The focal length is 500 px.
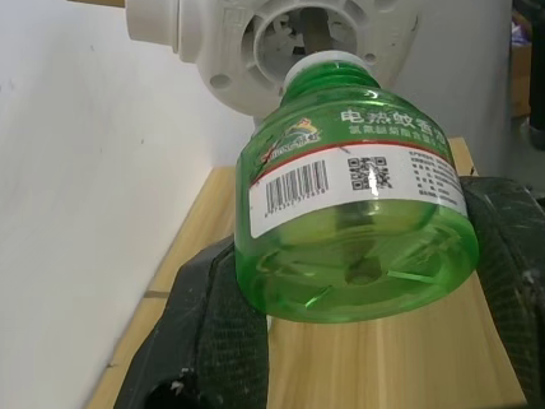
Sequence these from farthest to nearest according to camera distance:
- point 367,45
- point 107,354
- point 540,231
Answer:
point 107,354
point 367,45
point 540,231

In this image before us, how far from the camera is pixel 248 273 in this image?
7.9cm

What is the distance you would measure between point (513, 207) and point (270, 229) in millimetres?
39

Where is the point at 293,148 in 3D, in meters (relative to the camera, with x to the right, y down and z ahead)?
(0.003, -0.009, 0.080)

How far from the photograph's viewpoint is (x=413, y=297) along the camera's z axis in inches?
3.53

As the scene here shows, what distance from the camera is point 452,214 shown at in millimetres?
74

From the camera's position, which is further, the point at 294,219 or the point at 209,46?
the point at 209,46

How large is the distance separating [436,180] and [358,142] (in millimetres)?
14

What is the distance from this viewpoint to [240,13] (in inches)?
4.55

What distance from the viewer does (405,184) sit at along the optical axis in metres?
0.073

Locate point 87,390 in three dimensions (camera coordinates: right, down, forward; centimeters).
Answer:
(-12.8, 12.9, 36.4)

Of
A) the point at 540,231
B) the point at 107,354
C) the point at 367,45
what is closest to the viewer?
the point at 540,231

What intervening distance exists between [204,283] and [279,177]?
0.020 metres

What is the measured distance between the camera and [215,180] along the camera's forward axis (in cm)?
57.5

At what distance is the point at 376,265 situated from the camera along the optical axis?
0.081 meters

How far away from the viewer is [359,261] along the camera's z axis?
0.079 m

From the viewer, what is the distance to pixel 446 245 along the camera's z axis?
2.99 inches

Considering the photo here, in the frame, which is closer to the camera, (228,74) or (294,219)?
(294,219)

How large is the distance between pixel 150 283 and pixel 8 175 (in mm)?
170

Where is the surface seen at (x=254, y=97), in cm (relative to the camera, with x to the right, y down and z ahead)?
(-0.5, -2.9, 13.6)

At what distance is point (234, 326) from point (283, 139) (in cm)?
3.1
